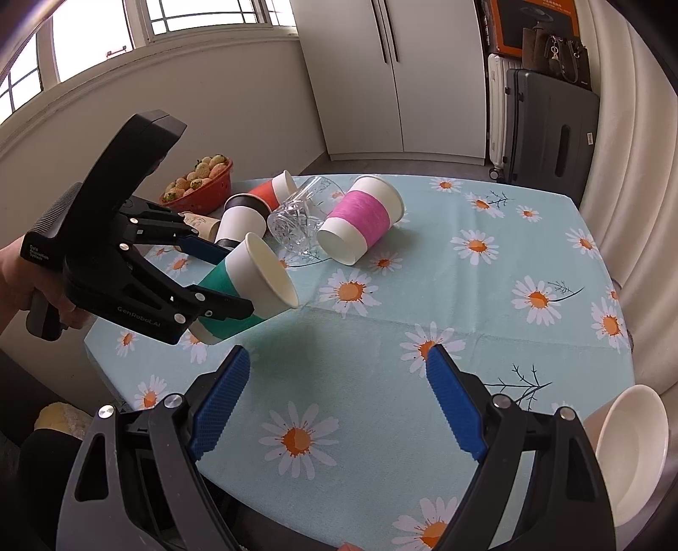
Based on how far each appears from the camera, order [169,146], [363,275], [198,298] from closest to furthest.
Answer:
[169,146] → [198,298] → [363,275]

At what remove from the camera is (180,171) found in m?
0.732

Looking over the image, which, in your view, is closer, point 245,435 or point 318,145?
point 245,435

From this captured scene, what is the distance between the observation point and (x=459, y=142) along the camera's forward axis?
1.225 metres

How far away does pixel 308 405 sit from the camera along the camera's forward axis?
198 mm

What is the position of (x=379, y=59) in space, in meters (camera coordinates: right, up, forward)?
(0.234, 1.201, 1.014)

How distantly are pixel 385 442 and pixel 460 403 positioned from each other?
11.7 cm

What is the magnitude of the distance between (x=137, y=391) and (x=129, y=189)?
26.7 centimetres

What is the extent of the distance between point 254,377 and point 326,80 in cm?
160.8

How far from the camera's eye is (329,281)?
0.289m

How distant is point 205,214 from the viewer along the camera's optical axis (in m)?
0.482

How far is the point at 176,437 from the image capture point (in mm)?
51

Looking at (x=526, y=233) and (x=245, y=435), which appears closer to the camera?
(x=245, y=435)

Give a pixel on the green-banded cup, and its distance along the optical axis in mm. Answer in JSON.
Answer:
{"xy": [245, 292], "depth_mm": 189}

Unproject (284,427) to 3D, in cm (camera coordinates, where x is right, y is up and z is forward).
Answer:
(-4.2, -12.0, 18.7)

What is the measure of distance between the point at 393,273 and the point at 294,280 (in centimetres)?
11.3

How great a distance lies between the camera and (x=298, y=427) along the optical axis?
0.185 m

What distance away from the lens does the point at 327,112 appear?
1.370 m
